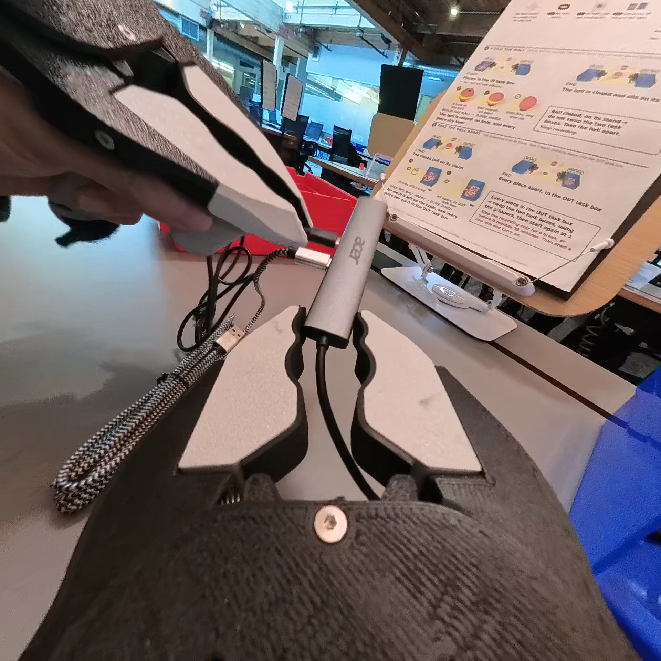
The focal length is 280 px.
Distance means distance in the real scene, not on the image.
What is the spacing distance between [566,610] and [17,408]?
24.4 cm

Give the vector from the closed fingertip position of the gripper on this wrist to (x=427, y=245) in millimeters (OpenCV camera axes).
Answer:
(135, -111, 244)

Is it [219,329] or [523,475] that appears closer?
[523,475]

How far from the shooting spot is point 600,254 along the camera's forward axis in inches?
11.93

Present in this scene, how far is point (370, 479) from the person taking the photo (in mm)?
185

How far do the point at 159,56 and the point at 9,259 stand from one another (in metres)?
0.268

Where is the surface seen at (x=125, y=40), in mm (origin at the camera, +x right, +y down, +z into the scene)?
(-77, -109, 104)

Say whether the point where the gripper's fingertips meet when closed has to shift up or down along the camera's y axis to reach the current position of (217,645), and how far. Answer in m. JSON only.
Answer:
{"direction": "down", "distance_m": 0.051}

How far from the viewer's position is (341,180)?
7.133 ft

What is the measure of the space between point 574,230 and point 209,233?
1.266 ft

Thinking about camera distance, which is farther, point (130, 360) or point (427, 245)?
point (427, 245)

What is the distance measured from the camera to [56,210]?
0.160 meters

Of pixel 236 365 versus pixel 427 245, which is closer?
pixel 236 365

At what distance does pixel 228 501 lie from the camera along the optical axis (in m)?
0.061

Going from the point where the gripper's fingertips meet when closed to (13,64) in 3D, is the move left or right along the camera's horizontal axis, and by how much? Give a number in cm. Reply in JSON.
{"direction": "left", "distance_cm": 9.5}

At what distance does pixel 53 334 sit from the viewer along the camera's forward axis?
205mm

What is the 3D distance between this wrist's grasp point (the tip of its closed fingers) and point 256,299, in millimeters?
201

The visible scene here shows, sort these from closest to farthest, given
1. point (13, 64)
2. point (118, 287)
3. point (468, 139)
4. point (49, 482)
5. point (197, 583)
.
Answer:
1. point (197, 583)
2. point (13, 64)
3. point (49, 482)
4. point (118, 287)
5. point (468, 139)

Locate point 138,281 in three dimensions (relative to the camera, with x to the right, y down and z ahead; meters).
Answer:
(-0.198, -0.051, 0.286)

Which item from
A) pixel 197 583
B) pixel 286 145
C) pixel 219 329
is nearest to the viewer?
pixel 197 583

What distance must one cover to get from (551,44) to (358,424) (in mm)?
570

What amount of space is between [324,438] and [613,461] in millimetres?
212

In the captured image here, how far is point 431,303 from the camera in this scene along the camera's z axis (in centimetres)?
45.7

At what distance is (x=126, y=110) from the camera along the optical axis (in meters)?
0.097

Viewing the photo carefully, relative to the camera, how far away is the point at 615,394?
389mm

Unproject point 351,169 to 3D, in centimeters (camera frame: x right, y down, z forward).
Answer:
(17.0, -128.8, 222.4)

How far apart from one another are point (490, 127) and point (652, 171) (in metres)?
0.183
